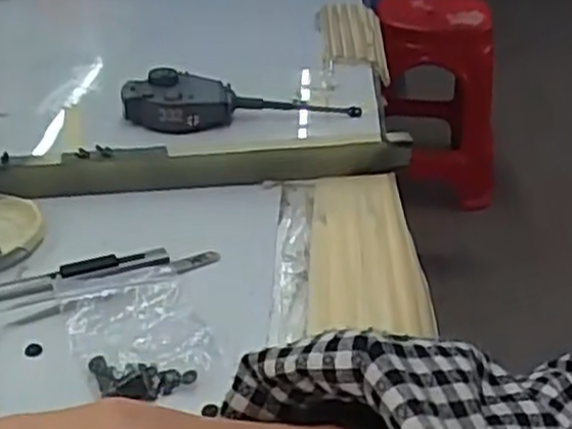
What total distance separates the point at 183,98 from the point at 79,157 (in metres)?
0.122

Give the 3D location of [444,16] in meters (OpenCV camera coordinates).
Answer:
(0.417, -0.520, 2.069)

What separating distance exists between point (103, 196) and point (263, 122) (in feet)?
0.553

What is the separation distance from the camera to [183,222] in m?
0.481

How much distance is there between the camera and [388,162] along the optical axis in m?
0.544

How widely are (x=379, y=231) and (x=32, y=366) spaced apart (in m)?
0.213

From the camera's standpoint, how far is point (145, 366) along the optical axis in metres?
0.357

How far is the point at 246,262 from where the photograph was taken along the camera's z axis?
456 millimetres

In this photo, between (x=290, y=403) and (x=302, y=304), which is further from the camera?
(x=302, y=304)

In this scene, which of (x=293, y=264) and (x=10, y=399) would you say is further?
(x=293, y=264)

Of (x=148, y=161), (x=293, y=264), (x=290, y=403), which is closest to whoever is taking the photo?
(x=290, y=403)

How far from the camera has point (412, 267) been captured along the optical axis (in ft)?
1.496

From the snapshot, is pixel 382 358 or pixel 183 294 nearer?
pixel 382 358

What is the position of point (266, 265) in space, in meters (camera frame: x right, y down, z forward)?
(-0.011, 0.030, 0.453)

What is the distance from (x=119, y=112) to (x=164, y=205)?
0.138 metres

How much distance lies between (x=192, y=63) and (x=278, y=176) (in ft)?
2.355

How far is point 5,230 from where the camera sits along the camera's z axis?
0.469m

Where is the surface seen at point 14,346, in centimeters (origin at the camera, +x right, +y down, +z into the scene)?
(-13.6, 6.6, 38.2)

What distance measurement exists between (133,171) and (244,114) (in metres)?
0.141

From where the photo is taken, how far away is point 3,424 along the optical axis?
202 millimetres

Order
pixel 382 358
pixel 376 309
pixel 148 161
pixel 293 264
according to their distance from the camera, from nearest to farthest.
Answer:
pixel 382 358 → pixel 376 309 → pixel 293 264 → pixel 148 161

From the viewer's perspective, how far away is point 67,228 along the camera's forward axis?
1.552 feet

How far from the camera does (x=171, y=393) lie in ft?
1.174
